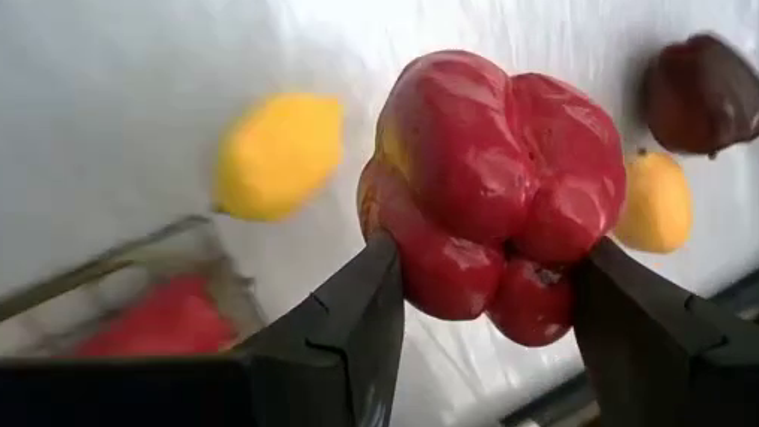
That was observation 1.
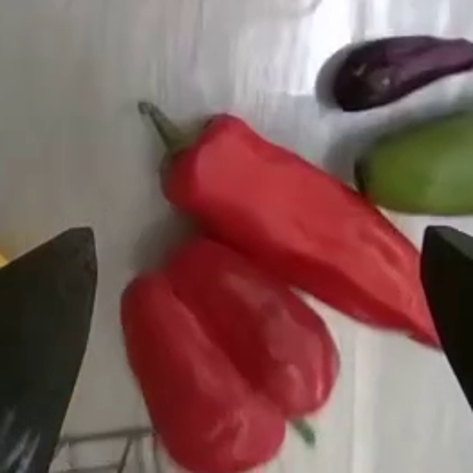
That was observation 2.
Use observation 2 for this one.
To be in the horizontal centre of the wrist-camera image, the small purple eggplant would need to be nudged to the left.
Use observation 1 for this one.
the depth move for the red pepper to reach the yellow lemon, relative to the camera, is farther
